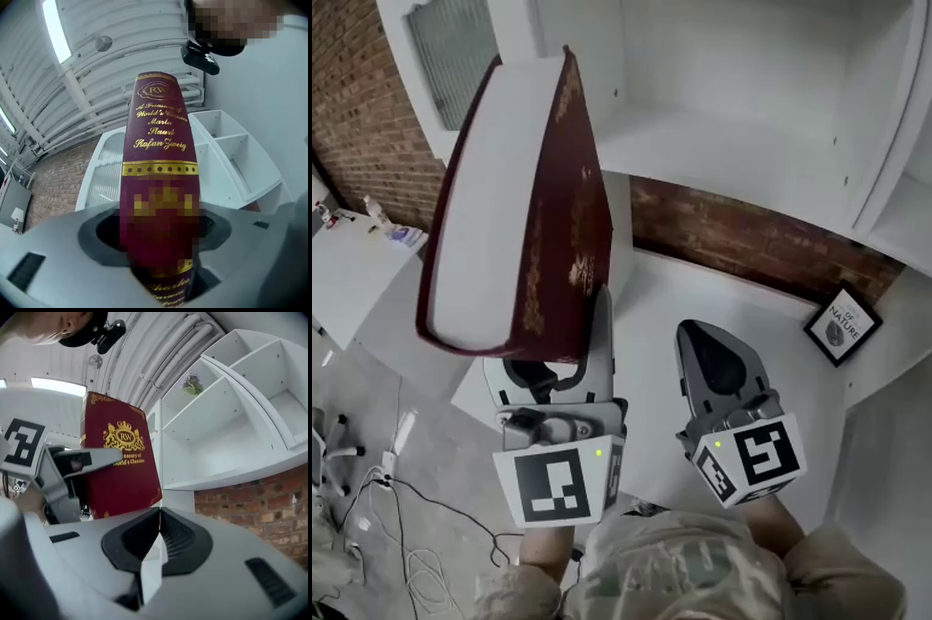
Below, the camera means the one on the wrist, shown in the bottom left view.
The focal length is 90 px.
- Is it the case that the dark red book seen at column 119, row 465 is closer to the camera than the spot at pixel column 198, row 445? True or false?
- true
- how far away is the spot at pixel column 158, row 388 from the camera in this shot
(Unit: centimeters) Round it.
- Close to 96 centimeters.
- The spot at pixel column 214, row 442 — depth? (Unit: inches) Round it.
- About 17 inches.
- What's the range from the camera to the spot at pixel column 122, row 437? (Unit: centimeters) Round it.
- 17 centimeters from the camera.
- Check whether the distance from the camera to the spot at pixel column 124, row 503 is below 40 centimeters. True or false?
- true
